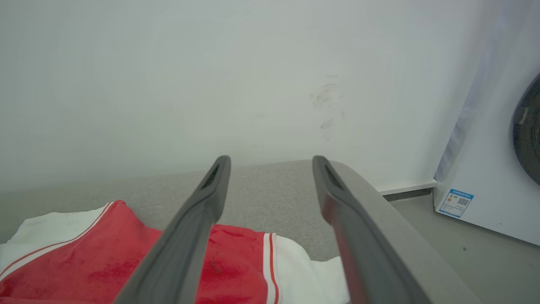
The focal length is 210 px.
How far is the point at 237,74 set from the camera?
53.5 cm

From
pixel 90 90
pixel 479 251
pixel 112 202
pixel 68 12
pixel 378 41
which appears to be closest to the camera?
pixel 112 202

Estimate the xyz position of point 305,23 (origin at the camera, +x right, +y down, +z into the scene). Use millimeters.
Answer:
(90, -320, 515)

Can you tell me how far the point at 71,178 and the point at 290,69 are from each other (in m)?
0.694

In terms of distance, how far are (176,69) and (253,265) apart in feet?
1.554

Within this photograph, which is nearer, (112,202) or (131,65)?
(112,202)

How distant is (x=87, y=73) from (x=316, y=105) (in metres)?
0.589

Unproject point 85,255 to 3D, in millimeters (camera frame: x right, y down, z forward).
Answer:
(-223, 128, 238)

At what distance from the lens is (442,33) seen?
1.936ft

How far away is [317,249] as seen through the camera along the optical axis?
0.910 feet

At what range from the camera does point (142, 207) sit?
342 mm

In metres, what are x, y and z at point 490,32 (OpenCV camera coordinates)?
(0.705, -0.374, 0.613)

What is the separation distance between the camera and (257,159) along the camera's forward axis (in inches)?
25.78

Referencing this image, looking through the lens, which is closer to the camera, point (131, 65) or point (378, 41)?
point (131, 65)

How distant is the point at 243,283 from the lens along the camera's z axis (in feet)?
0.677

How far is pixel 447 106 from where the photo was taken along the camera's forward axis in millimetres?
715

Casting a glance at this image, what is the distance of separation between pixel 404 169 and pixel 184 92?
0.845 meters

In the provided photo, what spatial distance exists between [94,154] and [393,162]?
0.987 m

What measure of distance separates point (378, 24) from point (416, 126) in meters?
0.390

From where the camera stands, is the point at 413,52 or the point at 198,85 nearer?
the point at 198,85

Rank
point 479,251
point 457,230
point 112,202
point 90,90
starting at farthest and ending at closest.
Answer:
point 457,230
point 479,251
point 90,90
point 112,202

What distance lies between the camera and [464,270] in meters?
0.602

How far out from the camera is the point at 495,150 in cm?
61.5
